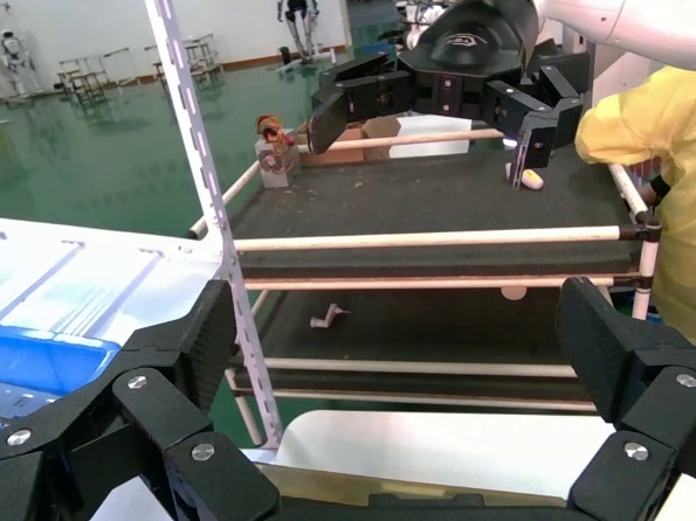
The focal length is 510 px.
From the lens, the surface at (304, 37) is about 6.2 m away.
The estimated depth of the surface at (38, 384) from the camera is 0.5 m.
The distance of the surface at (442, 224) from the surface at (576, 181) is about 0.4 m.
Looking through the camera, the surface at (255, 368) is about 0.8 m away.
